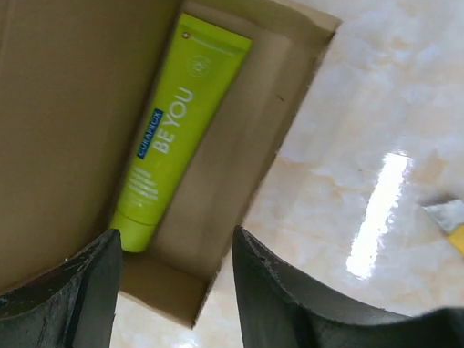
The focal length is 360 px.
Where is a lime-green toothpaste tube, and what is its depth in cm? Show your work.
Location: (206, 56)
Endpoints: (128, 250), (216, 27)
Apparent span = sqrt((216 - 128)^2 + (250 - 27)^2) = 240 px
Actual span ≈ 14.9 cm
Depth = focal length * actual span / apparent span = 360 * 14.9 / 240 = 22.4 cm
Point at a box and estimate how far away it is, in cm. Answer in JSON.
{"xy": [27, 67], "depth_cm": 12.3}
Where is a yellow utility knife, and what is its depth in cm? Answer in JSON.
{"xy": [453, 215], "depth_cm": 20.7}
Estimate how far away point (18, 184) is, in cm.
14.8
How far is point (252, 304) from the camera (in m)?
0.102
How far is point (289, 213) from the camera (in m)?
0.234
